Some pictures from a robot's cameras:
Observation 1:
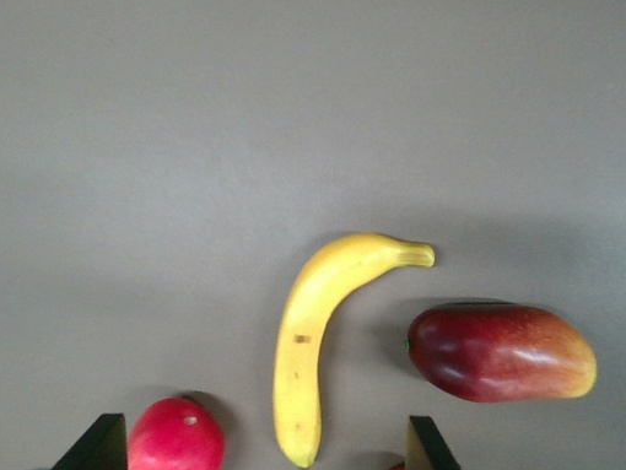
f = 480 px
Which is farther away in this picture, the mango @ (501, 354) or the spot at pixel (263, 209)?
The spot at pixel (263, 209)
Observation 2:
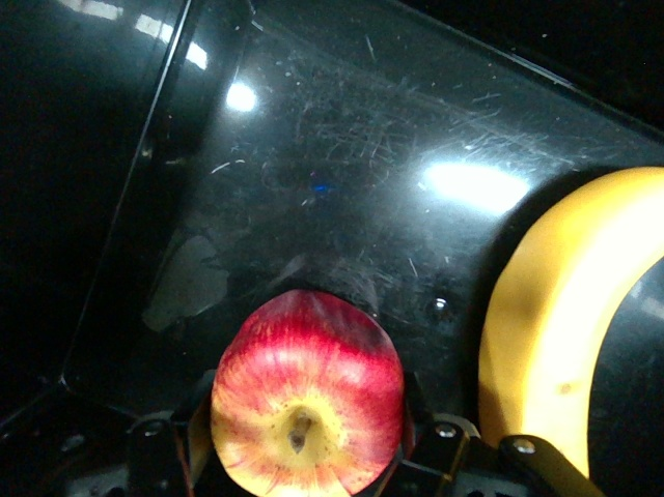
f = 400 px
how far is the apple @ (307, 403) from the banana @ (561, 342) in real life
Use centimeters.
9.4 centimeters
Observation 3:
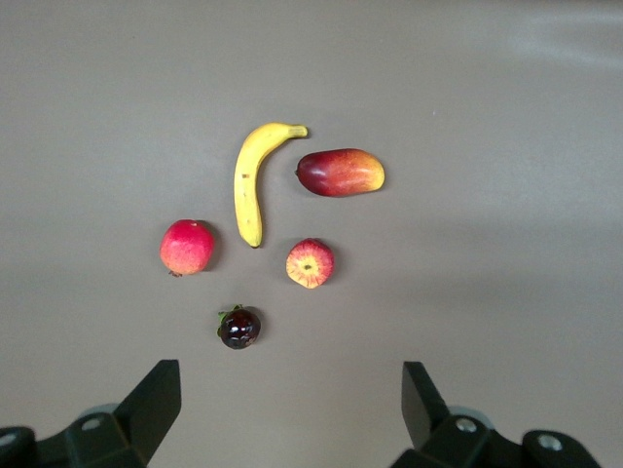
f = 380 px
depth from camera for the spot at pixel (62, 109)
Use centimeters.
58.1 centimeters
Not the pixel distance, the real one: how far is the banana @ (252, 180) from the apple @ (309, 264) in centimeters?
14.5 centimeters
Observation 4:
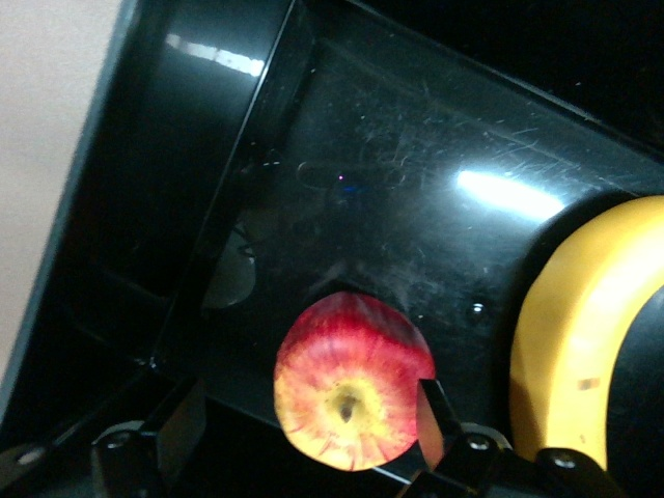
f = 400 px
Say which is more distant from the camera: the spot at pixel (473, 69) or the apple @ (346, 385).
The spot at pixel (473, 69)
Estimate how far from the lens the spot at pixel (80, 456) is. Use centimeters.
11.0 centimeters
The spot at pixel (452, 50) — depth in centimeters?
18.8 centimeters
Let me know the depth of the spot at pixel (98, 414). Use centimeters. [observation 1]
38.9 centimeters
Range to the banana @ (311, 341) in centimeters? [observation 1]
33.1 centimeters
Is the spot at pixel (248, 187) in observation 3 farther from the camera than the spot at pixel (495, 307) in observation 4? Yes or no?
Yes
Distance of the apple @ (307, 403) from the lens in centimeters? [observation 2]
12.8 centimeters
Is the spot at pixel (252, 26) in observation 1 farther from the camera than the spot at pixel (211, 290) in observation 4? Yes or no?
Yes
